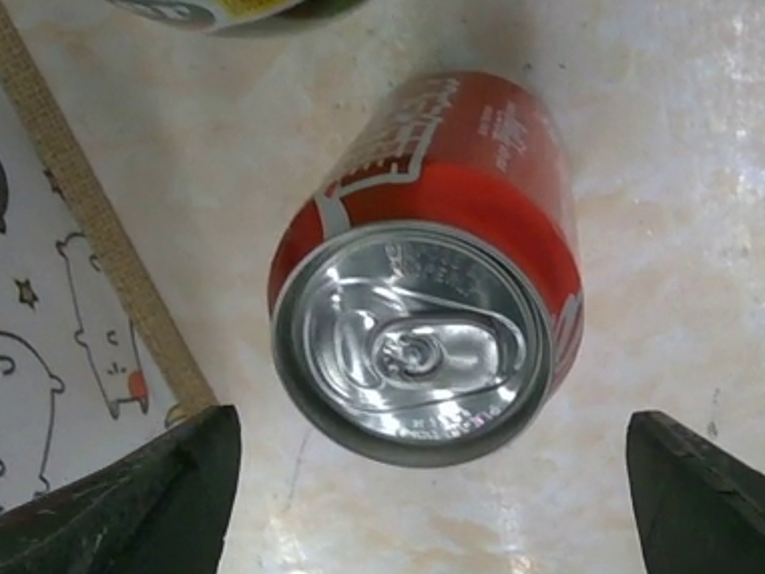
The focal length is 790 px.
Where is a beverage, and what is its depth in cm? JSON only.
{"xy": [426, 273], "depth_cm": 14.2}
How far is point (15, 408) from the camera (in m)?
0.204
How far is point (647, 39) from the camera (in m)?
0.227
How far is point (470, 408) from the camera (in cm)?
15.4
